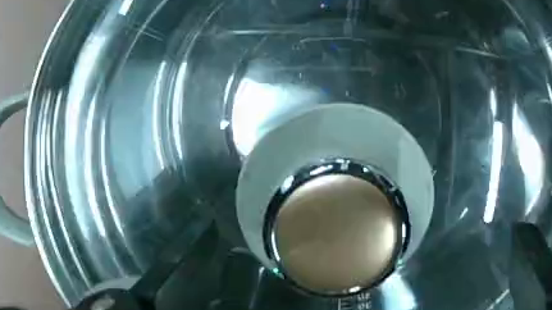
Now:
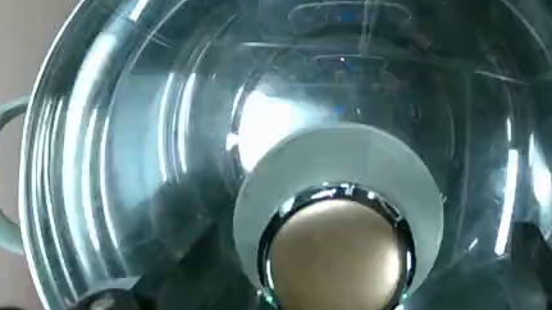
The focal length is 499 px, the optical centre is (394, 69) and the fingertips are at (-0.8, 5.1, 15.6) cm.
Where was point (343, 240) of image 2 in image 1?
[342, 212]
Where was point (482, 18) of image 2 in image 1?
out of view
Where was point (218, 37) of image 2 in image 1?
[207, 27]
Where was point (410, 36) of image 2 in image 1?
[393, 16]
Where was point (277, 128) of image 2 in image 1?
[270, 111]
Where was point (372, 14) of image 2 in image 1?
out of view
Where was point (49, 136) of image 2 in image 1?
[50, 130]
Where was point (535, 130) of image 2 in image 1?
[518, 102]
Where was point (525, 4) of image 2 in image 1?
out of view
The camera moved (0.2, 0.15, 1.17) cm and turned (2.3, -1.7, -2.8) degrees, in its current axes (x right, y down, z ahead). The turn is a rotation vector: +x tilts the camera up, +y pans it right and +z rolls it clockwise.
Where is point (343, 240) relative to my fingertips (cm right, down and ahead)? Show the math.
In image 1: (342, 212)
Lens distortion: small
Without the rotation = (342, 212) rotated by (-2.3, 1.7, 2.8) degrees = (349, 231)
Parallax in y = 231 − 240 = -9 px, too small to triangulate
Depth by eye ≈ 13.0 cm
Right of the camera = (x − centre x) × depth ÷ focal length = (343 − 394) × 13.0 ÷ 499 = -1.3 cm
Down from the camera = (y − centre y) × depth ÷ focal length = (240 − 69) × 13.0 ÷ 499 = 4.5 cm
Offset = (right, down, depth) − fingertips = (-1.3, 4.5, 13.0) − (-0.8, 5.1, 15.6) = (-0.5, -0.6, -2.6) cm
Between the fingers? maybe
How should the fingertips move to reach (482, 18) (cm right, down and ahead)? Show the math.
In image 1: out of view, so can't triangulate
Depth by eye ≈ 20.3 cm
Right of the camera = (x − centre x) × depth ÷ focal length = (482 − 394) × 20.3 ÷ 499 = 3.6 cm
Down from the camera = (y − centre y) × depth ÷ focal length = (18 − 69) × 20.3 ÷ 499 = -2.1 cm
Offset = (right, down, depth) − fingertips = (3.6, -2.1, 20.3) − (-0.8, 5.1, 15.6) = (4.4, -7.2, 4.7) cm
Between the fingers? no
